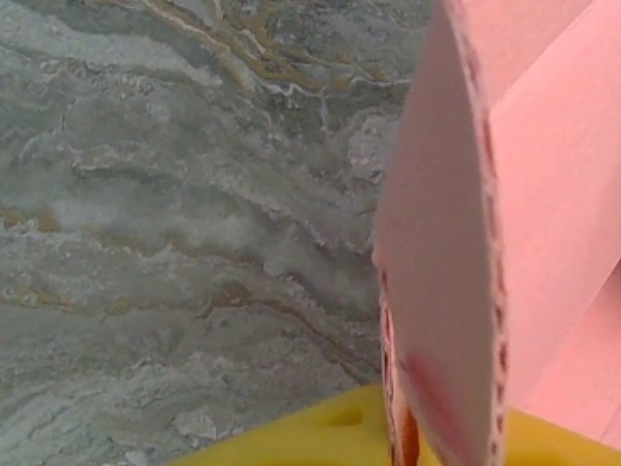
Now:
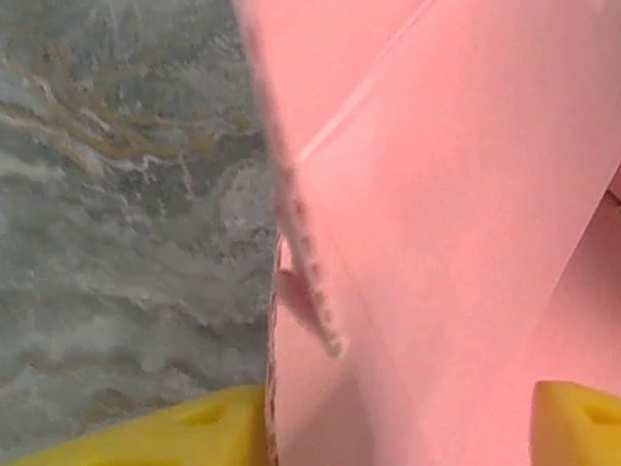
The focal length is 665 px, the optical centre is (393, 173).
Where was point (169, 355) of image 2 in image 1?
[288, 264]
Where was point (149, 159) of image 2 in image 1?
[294, 87]
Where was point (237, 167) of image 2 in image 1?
[367, 113]
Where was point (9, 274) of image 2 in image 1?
[164, 159]
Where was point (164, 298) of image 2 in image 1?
[291, 212]
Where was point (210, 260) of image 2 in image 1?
[333, 189]
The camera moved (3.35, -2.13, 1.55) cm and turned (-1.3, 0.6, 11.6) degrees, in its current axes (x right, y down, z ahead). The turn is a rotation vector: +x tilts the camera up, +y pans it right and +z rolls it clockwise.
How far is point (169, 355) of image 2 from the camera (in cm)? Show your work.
Match in image 1: (288, 264)
Lens distortion: small
With the camera's turn undone = (288, 264) rotated by (1.3, -0.6, -11.6) degrees = (300, 269)
Parallax in x = 300 − 169 = 131 px
Pixels from centre = 300 − 393 = -93 px
Depth = (focal length × move right − pixels from centre × move ahead) / parallax = (665 × 3.35 − (-93) × 1.55) / 131 = (2227.75 − (-144.15)) / 131 = 2371.9 / 131 = 18.1 cm
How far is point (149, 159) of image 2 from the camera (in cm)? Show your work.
Match in image 1: (294, 87)
Lens distortion: small
With the camera's turn undone = (294, 87) rotated by (1.3, -0.6, -11.6) degrees = (270, 94)
Parallax in x = 270 − 149 = 121 px
Pixels from centre = 270 − 393 = -123 px
Depth = (focal length × move right − pixels from centre × move ahead) / parallax = (665 × 3.35 − (-123) × 1.55) / 121 = (2227.75 − (-190.65)) / 121 = 2418.4 / 121 = 20.0 cm
